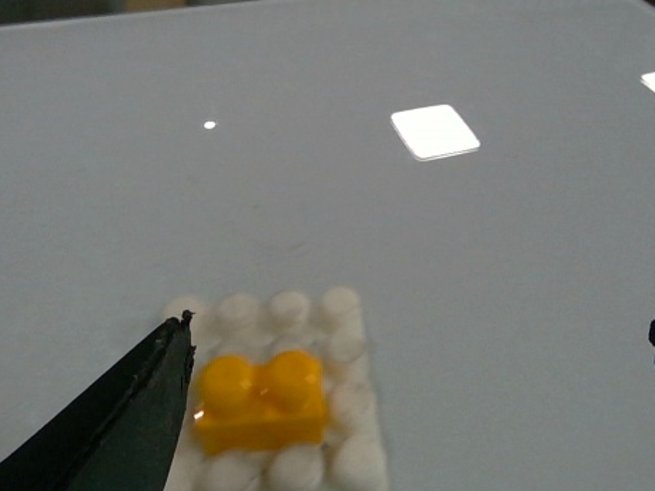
The estimate for the length of the yellow block at (261, 399) is 5.8 cm.
The true width of the yellow block at (261, 399) is 3.9 cm.
